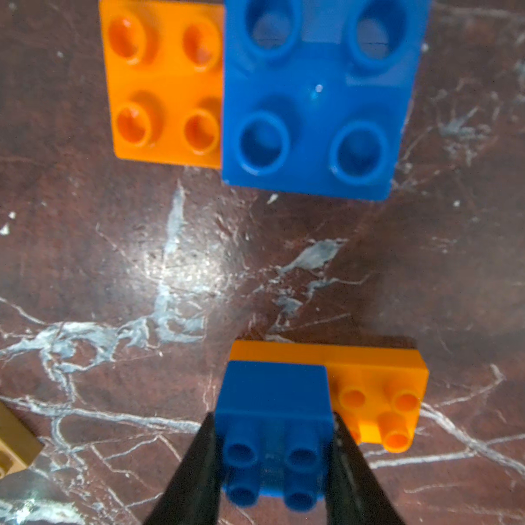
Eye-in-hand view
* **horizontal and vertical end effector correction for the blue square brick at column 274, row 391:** 0.000 m to the right / 0.018 m up.
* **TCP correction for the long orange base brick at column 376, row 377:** 0.033 m to the right / 0.013 m up.
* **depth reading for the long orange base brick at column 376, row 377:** 0.095 m.
